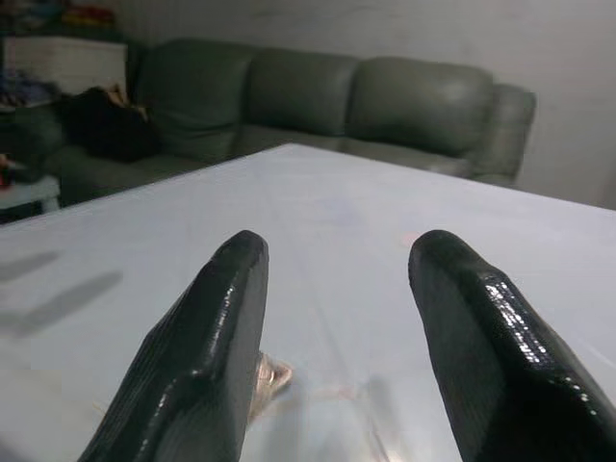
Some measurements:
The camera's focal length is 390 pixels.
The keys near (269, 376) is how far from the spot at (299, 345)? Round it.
4cm
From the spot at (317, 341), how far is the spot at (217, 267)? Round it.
22cm
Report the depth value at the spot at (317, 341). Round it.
28cm
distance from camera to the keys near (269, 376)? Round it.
24cm
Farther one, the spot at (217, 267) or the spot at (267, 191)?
The spot at (267, 191)
